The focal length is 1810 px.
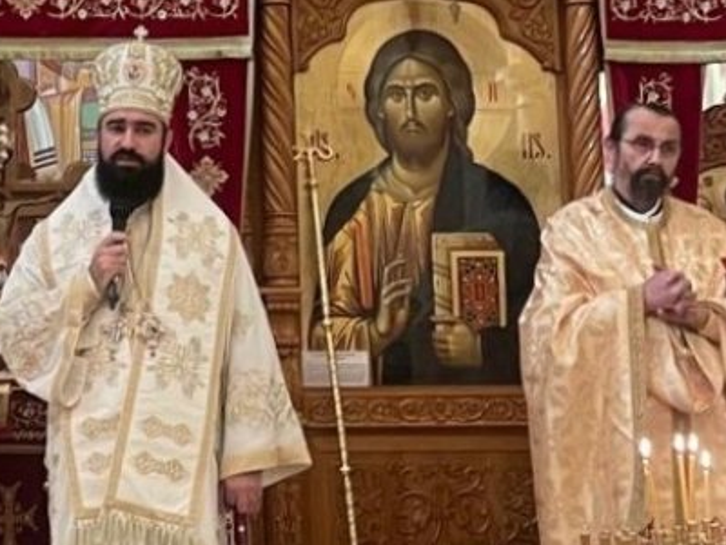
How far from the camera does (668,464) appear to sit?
6.44 metres

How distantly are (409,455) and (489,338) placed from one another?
0.59 metres

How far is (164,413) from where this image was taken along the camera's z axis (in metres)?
5.42

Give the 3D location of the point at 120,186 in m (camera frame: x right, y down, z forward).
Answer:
(-0.74, -0.26, 5.50)

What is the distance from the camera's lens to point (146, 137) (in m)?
5.51

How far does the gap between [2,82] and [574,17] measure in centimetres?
296

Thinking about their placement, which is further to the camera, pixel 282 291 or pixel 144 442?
pixel 282 291

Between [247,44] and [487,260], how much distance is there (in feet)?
4.39

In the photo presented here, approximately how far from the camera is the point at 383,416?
740cm

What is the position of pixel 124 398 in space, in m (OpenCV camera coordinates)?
(-0.71, 0.38, 5.39)

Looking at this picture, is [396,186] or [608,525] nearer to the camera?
[608,525]

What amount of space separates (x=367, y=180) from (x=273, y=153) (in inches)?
17.5

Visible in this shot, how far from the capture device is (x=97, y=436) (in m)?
5.36

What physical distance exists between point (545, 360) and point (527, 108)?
1.51 meters

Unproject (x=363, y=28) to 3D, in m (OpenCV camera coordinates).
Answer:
(0.00, -1.03, 7.68)

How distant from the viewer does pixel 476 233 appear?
766 cm

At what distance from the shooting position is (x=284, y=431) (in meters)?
5.51

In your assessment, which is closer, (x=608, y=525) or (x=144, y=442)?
(x=144, y=442)

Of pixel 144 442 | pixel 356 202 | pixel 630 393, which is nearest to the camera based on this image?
pixel 144 442

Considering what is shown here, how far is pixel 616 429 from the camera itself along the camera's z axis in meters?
6.43

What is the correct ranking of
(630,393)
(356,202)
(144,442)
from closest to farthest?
(144,442) → (630,393) → (356,202)

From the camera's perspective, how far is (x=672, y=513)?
633 centimetres

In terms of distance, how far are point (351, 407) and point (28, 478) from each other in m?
2.87
